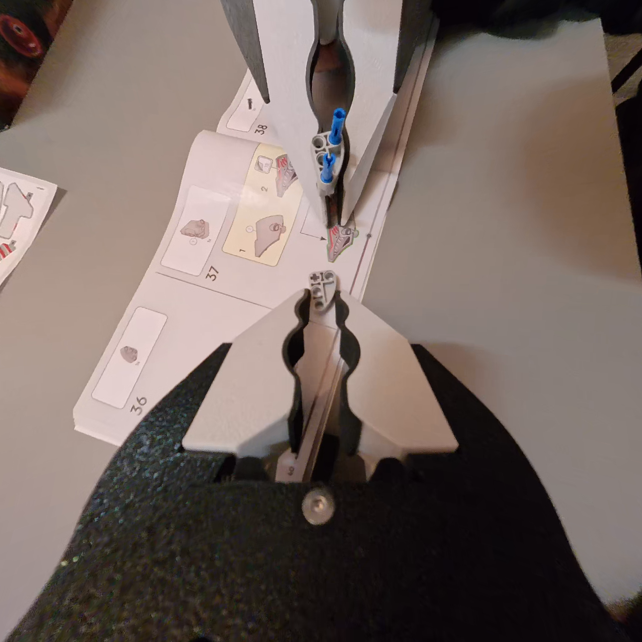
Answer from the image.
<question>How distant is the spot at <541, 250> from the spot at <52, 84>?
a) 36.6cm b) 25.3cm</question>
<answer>a) 36.6cm</answer>
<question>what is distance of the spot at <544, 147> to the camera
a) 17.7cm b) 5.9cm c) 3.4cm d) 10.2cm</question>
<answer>a) 17.7cm</answer>
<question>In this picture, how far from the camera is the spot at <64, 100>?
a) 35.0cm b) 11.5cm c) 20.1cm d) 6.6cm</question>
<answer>c) 20.1cm</answer>
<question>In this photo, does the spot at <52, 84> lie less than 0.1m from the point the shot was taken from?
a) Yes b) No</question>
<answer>b) No</answer>
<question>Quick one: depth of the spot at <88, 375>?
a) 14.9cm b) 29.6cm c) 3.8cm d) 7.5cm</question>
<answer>a) 14.9cm</answer>
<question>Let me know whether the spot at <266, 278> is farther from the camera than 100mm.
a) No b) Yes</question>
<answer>b) Yes</answer>
